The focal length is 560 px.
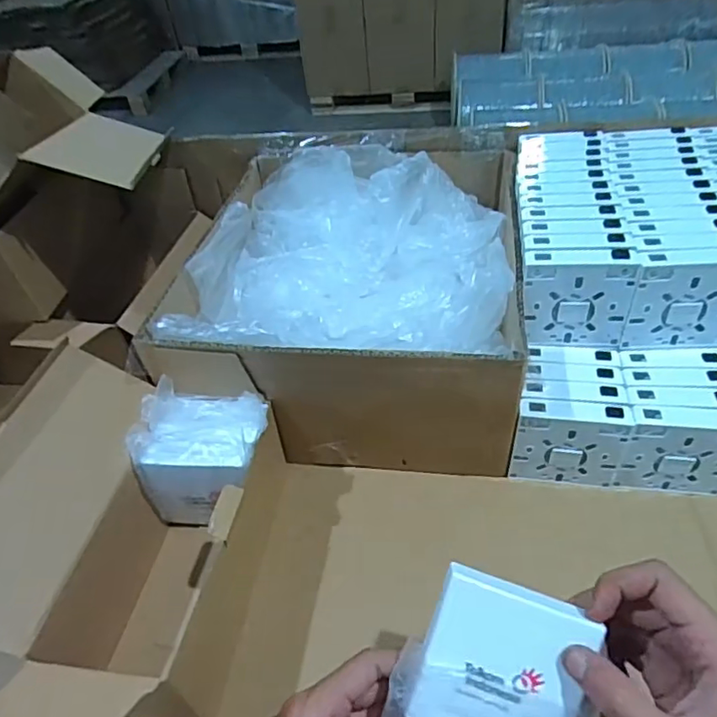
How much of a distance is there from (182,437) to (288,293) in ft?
0.528

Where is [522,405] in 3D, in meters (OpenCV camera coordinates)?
(0.132, 0.038, 0.451)

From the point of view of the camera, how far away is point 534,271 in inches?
17.77

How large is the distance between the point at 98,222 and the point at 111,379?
0.964 feet

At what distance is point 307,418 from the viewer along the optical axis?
1.590 feet

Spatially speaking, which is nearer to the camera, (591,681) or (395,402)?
(591,681)

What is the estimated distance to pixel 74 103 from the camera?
642mm

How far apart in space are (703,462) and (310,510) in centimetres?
32.8

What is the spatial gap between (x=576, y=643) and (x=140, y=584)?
0.328 m

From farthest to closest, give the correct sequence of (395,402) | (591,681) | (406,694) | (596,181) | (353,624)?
(596,181), (395,402), (353,624), (406,694), (591,681)

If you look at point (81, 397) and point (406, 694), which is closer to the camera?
point (406, 694)

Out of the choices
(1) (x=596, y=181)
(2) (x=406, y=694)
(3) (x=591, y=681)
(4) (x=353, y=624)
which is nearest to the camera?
(3) (x=591, y=681)

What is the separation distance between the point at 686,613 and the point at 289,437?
0.319 m

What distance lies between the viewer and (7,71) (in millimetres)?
618

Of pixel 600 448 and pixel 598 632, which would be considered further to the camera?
pixel 600 448

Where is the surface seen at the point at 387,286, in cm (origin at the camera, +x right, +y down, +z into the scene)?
(2.8, -7.0, 54.5)

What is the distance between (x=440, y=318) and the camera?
49.3cm

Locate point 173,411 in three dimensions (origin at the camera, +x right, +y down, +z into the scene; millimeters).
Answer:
(-146, 42, 443)

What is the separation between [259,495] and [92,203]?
0.409 meters

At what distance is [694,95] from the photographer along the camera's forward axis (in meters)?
2.231

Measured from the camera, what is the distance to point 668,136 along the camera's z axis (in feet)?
1.883

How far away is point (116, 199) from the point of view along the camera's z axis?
2.320 ft

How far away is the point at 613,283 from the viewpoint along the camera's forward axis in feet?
1.468
